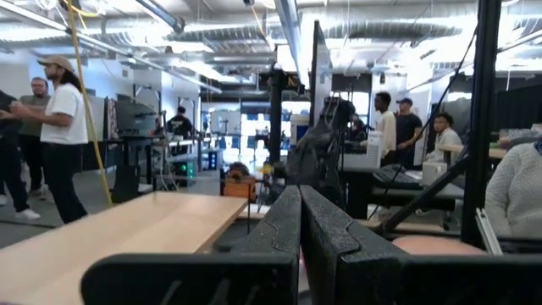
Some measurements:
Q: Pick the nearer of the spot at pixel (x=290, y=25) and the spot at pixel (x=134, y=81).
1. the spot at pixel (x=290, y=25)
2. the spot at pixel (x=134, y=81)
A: 1. the spot at pixel (x=290, y=25)
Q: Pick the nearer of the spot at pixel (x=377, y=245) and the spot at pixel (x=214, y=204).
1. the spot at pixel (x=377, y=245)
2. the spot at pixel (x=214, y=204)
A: 1. the spot at pixel (x=377, y=245)
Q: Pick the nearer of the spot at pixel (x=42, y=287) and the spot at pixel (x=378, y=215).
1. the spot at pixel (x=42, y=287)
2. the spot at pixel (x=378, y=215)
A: 1. the spot at pixel (x=42, y=287)
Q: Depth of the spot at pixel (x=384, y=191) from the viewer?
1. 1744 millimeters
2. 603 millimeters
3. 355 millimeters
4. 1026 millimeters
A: 4. 1026 millimeters
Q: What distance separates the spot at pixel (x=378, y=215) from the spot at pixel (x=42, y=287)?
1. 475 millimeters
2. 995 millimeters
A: 2. 995 millimeters
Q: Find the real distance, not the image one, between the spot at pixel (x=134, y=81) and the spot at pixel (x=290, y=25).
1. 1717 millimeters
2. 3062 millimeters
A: 2. 3062 millimeters
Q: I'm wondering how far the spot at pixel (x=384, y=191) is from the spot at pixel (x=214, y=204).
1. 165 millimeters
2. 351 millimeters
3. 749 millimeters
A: 3. 749 millimeters
